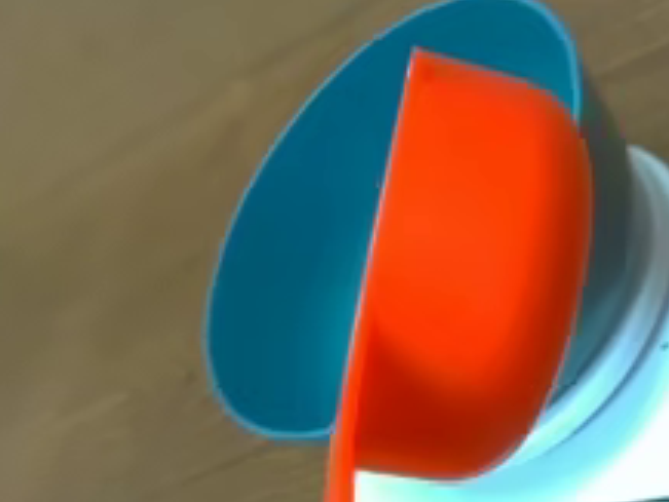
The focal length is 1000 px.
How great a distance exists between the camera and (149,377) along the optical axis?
2.013 ft

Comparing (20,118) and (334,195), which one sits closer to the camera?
(334,195)

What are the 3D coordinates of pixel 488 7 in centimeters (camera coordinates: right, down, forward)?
(5.3, -8.2, 34.5)

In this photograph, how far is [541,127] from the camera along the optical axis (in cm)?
13.1

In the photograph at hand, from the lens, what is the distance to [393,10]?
624 millimetres

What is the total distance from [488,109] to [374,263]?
0.090 ft

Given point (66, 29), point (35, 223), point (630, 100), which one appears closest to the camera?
point (630, 100)

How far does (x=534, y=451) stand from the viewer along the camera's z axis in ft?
1.056

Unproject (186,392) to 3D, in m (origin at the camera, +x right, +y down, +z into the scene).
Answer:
(-0.084, 0.082, 0.573)

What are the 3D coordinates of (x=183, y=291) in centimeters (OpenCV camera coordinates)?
(-9.5, 2.7, 64.0)

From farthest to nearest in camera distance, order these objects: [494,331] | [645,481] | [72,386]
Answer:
[72,386] → [645,481] → [494,331]

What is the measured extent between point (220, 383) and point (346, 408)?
0.235 metres

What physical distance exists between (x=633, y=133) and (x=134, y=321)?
0.377 m

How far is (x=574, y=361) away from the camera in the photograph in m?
0.307

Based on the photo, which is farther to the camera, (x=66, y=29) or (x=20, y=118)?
(x=20, y=118)

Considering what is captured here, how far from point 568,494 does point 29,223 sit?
726 mm

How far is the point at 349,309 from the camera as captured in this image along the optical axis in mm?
410

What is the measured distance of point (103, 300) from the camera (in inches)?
28.58

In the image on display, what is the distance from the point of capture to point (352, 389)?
11.8cm

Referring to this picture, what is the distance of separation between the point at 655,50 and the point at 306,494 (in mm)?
248

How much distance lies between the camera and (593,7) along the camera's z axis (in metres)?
0.480

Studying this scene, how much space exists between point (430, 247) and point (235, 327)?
0.263m
